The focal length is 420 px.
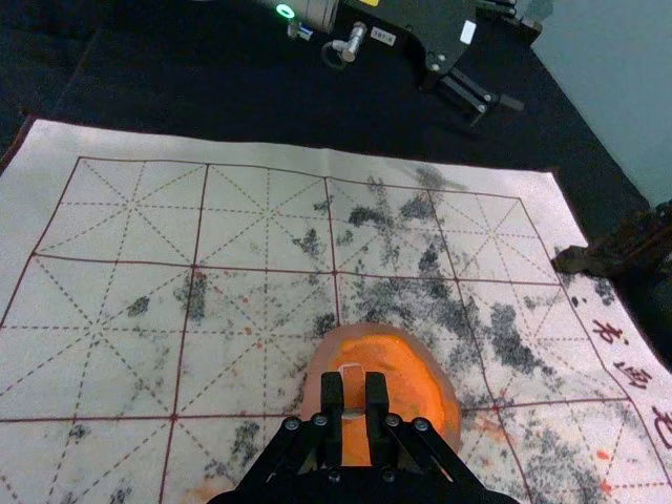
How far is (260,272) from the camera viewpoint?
29.1cm

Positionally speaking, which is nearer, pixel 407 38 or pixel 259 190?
pixel 407 38

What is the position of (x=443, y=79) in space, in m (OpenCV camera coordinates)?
(0.076, -0.119, 0.282)

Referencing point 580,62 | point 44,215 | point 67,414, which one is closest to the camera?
point 67,414

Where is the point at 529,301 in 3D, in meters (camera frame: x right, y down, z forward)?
(0.156, 0.040, 0.327)

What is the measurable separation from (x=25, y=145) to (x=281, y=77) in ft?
0.807

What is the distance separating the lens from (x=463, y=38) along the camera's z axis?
286 millimetres

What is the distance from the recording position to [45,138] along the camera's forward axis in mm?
327

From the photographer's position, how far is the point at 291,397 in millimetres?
244

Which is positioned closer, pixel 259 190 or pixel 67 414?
pixel 67 414

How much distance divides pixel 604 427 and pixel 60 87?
1.662 feet

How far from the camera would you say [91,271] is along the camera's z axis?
265 millimetres

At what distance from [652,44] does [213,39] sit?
0.488m

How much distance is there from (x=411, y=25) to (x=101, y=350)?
0.942ft

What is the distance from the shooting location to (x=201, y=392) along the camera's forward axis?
9.25 inches

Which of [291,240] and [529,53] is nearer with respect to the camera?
[291,240]

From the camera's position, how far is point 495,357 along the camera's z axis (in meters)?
0.289

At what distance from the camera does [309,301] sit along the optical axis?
0.286 m

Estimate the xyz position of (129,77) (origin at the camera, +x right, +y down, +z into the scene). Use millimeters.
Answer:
(-196, -168, 394)

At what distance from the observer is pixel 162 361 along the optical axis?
0.788 ft

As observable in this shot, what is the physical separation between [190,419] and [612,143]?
53.9cm

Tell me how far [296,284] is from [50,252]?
0.162m

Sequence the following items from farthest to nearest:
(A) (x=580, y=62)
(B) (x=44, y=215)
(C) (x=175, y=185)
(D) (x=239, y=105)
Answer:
1. (A) (x=580, y=62)
2. (D) (x=239, y=105)
3. (C) (x=175, y=185)
4. (B) (x=44, y=215)
